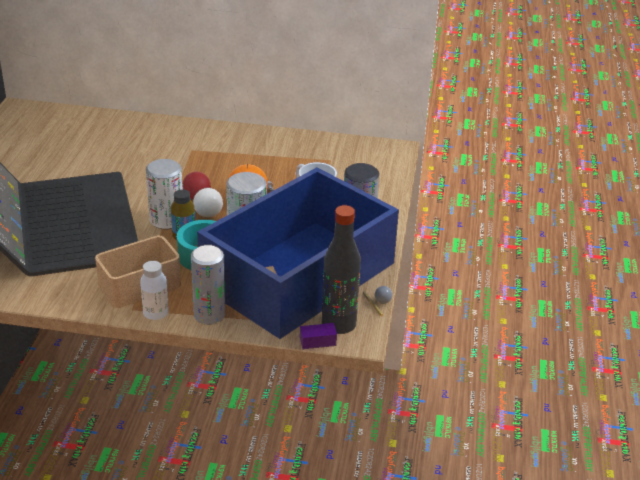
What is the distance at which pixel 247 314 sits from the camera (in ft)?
5.785

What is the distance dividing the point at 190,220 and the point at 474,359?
3.547ft

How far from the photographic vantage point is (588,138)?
3686 mm

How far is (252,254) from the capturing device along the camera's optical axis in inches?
74.48

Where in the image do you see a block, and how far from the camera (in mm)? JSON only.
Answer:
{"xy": [318, 336], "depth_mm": 1699}

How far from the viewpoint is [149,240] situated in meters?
1.839

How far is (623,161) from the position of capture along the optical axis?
3.564 metres

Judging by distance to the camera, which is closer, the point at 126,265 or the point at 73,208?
the point at 126,265

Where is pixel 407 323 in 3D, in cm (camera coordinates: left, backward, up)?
(-23.9, -282.6, -22.8)

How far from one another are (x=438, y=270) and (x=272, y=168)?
99.8cm

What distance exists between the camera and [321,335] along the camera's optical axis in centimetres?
170.0

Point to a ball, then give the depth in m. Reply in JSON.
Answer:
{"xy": [208, 202], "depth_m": 1.973}

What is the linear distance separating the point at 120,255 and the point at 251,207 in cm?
24.6

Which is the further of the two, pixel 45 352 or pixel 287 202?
pixel 45 352

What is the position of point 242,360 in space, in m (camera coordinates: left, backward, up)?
(0.201, -2.684, -0.313)

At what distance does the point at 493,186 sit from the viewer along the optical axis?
340.7 centimetres

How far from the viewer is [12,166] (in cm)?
214.1

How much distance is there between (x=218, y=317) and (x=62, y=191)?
1.667 ft

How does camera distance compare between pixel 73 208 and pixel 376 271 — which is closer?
pixel 376 271
